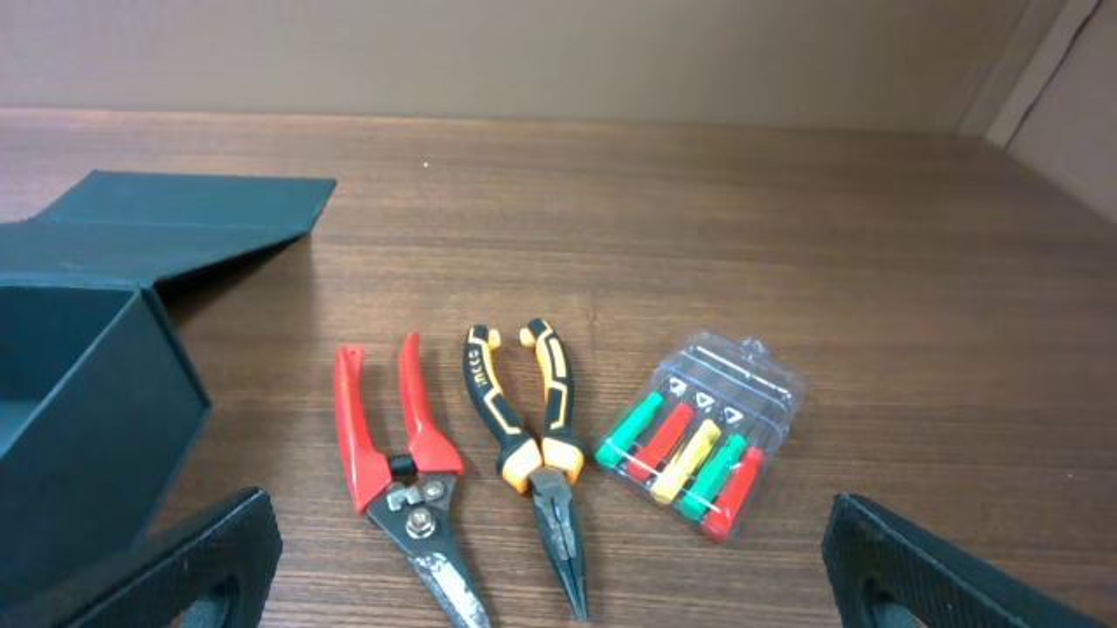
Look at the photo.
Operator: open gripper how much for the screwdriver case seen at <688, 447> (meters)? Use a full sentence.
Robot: The physical width of the screwdriver case seen at <688, 447> comes out to 0.073 meters.
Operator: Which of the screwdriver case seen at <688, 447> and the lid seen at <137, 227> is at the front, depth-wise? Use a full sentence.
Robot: Of the screwdriver case seen at <688, 447> and the lid seen at <137, 227>, the lower depth value goes to the screwdriver case.
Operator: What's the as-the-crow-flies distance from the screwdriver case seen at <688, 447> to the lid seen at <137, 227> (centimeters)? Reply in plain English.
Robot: Straight-line distance, the screwdriver case seen at <688, 447> to the lid seen at <137, 227>: 41.0 centimeters.
